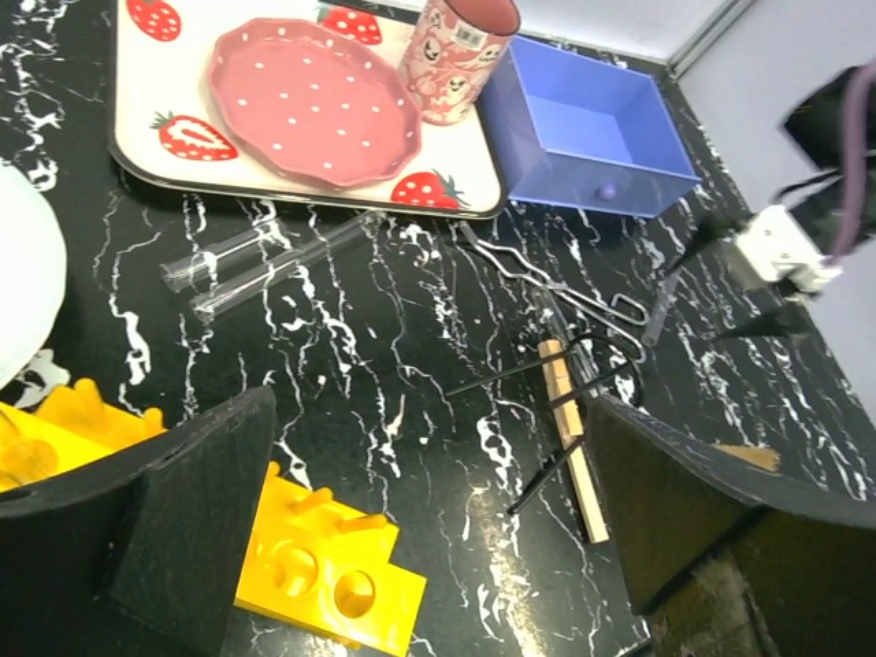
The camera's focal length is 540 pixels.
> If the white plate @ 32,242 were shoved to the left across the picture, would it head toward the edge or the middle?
The edge
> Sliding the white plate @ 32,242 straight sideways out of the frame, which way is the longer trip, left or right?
Right
